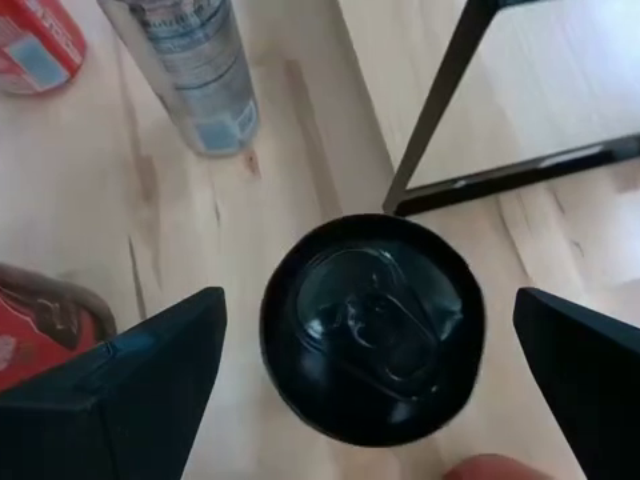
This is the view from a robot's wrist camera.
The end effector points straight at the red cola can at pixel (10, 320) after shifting 13.2cm to the left and 2.9cm down.
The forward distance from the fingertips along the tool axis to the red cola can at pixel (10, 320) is 4.1cm.
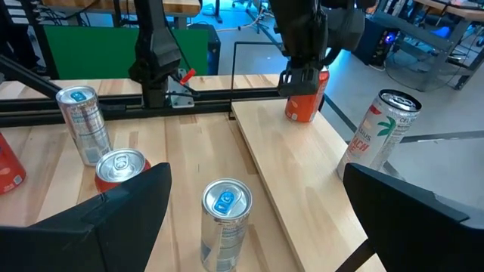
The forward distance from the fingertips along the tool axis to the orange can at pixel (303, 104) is 40.6cm.
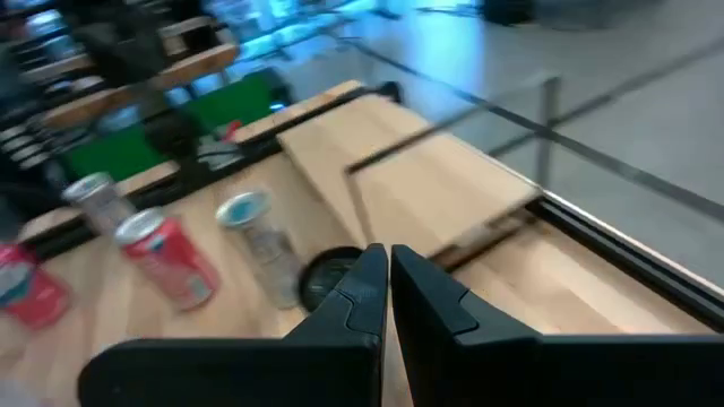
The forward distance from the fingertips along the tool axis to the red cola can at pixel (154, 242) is 24.7cm.
